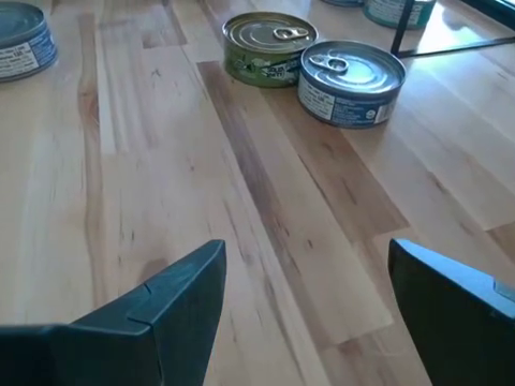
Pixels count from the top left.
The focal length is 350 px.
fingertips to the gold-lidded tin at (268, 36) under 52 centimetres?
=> Yes.
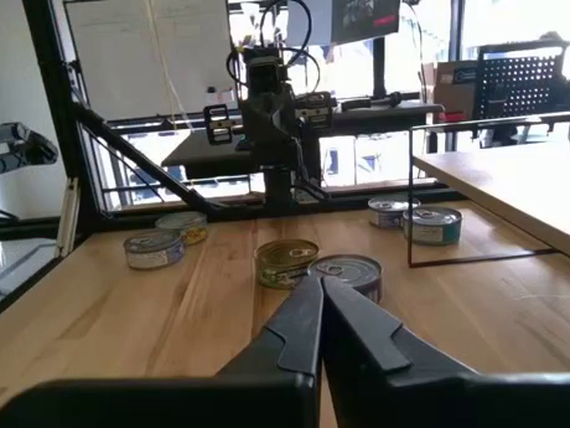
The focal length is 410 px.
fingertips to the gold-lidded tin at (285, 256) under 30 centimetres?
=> No.
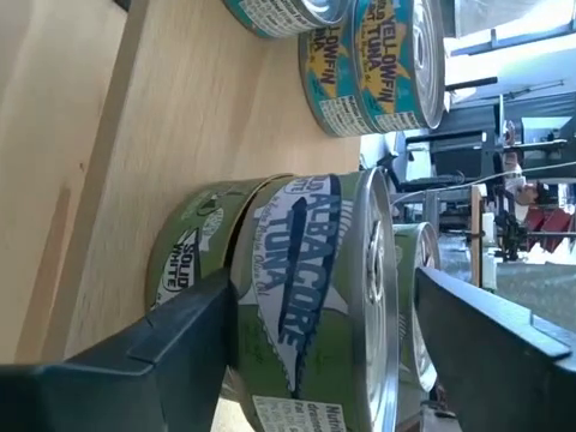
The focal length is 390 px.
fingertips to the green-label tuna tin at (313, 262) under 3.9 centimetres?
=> Yes.
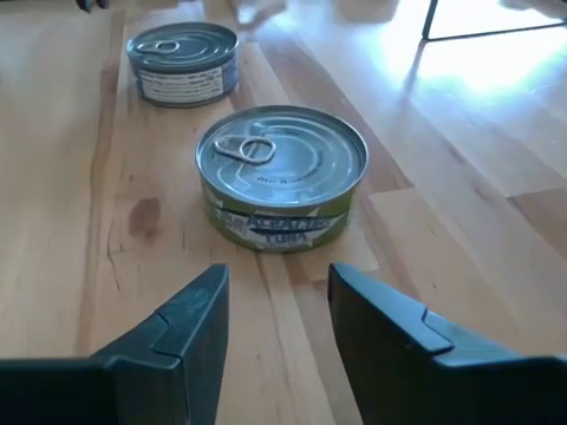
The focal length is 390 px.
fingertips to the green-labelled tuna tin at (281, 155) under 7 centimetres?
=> No.
